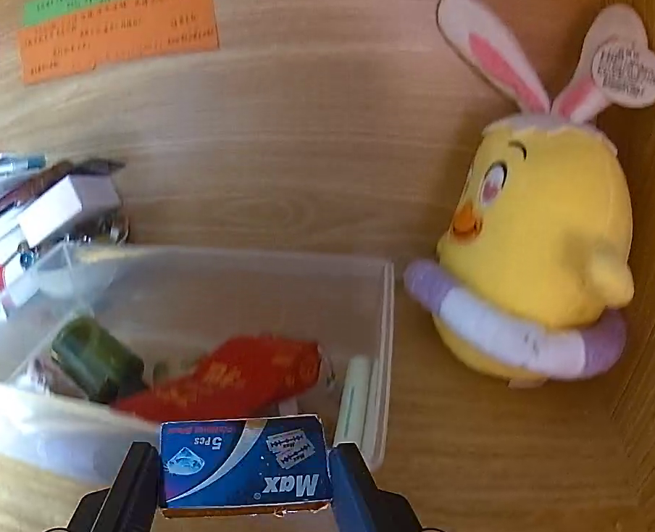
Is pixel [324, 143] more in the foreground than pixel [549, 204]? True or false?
false
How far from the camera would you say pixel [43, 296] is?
about 29.2 cm
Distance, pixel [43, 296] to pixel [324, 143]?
about 25.9 cm
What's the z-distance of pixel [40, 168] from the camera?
about 38.3 cm
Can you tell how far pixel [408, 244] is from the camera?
about 40.5 cm
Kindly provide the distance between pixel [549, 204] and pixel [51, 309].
about 35.2 cm
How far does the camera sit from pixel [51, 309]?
about 30.1 cm
